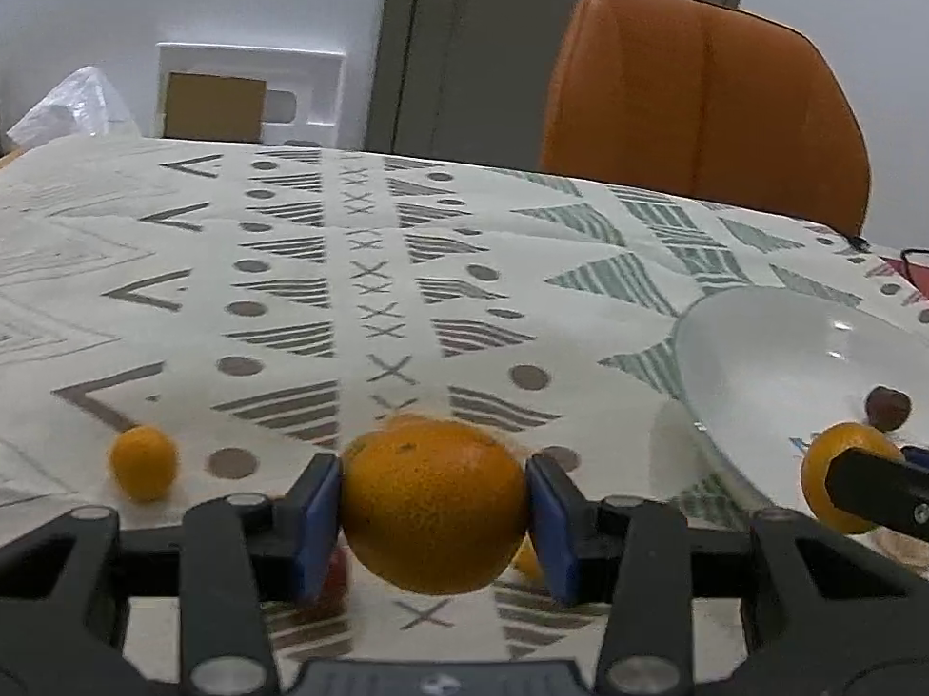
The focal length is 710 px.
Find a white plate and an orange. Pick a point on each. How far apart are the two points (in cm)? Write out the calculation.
White plate: at (775, 368), depth ≈ 33.4 cm
Orange: at (436, 496), depth ≈ 12.7 cm
Gap across the image ≈ 17.3 cm
Depth gap = 33.4 - 12.7 = 20.7 cm
Straight-line distance = sqrt(gap across the image^2 + depth gap^2) = sqrt(17.3^2 + 20.7^2) = 27.0 cm
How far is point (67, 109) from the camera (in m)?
1.396
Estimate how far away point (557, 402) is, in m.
0.304
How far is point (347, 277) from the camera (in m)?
0.371
